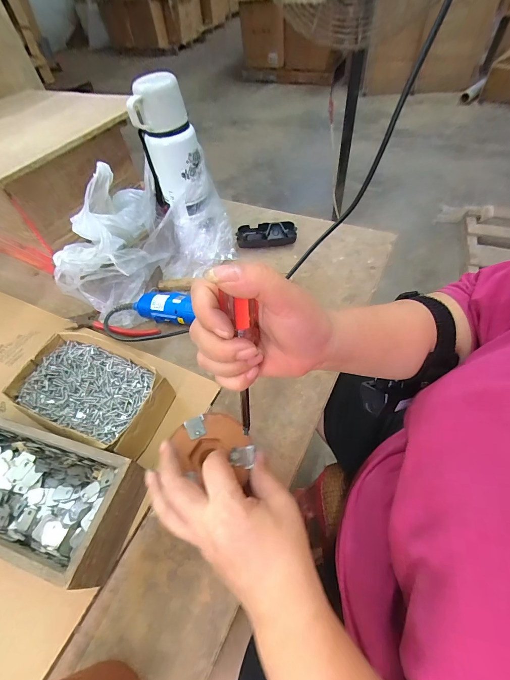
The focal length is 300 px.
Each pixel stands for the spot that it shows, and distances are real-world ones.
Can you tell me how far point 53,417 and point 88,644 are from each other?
0.219 m

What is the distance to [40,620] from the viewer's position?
27.1cm

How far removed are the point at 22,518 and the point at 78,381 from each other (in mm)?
155

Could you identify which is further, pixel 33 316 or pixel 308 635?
pixel 33 316

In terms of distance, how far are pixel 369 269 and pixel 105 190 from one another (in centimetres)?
44.2

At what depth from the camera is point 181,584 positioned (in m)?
0.286

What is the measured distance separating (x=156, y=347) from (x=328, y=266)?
318 mm

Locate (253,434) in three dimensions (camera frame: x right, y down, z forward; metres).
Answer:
(-0.002, 0.115, 0.369)

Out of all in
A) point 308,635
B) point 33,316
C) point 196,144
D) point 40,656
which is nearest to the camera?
point 308,635

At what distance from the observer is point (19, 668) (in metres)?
0.255

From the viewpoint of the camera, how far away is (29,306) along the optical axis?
0.512 meters

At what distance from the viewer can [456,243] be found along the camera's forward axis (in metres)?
1.547

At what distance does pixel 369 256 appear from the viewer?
536 millimetres

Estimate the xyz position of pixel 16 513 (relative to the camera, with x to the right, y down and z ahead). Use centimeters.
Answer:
(-23.6, 17.1, 30.1)

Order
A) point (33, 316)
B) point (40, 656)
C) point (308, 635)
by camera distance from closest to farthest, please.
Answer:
point (308, 635) < point (40, 656) < point (33, 316)

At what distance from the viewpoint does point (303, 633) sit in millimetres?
173

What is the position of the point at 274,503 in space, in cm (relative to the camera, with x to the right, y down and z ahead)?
(1.4, 11.6, 21.7)

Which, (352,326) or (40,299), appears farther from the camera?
(40,299)

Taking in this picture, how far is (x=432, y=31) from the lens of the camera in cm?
27.1

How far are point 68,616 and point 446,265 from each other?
175.3cm

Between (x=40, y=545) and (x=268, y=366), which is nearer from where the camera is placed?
(x=268, y=366)

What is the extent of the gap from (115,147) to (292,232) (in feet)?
1.120

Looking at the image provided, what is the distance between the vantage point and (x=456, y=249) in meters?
1.541
